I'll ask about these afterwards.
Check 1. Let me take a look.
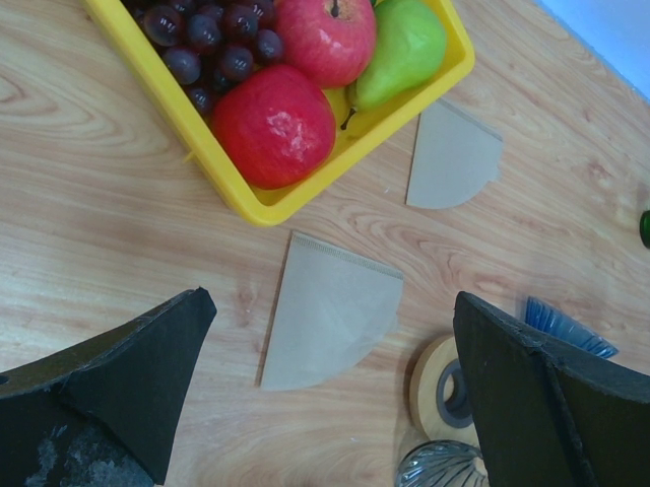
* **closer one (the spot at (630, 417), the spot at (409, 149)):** spot at (630, 417)
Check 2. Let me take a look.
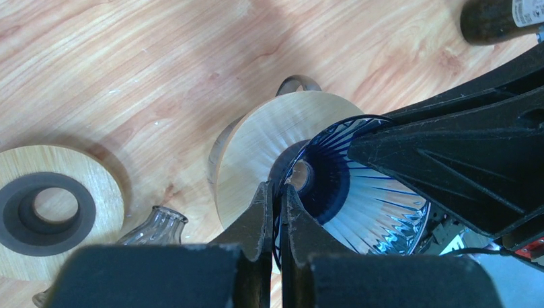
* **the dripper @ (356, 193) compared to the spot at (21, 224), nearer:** dripper @ (356, 193)
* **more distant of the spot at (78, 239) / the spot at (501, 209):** spot at (78, 239)
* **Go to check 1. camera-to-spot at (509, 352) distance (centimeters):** 10.2
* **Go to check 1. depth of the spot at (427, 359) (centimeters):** 36.7
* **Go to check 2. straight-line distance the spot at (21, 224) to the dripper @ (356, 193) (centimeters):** 23.7
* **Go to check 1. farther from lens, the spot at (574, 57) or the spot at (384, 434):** spot at (574, 57)
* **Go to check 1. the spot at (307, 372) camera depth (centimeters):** 33.3
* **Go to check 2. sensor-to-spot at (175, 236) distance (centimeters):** 23.7
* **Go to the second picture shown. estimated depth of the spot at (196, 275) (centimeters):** 3.2
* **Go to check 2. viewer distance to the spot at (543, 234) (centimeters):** 10.8
